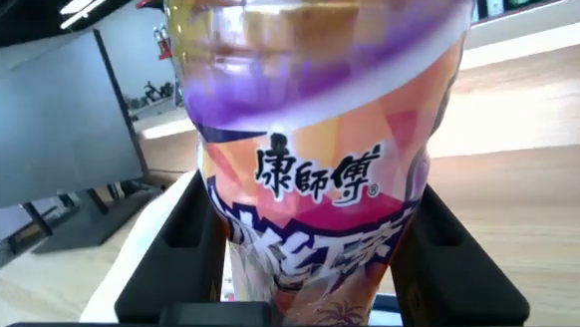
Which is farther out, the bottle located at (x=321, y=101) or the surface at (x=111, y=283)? surface at (x=111, y=283)
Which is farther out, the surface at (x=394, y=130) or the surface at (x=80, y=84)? surface at (x=80, y=84)
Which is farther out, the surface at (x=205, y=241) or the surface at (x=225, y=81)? surface at (x=205, y=241)
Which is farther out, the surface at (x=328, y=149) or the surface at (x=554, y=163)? surface at (x=554, y=163)
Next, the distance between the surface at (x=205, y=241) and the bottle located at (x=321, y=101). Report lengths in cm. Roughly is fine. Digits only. 5
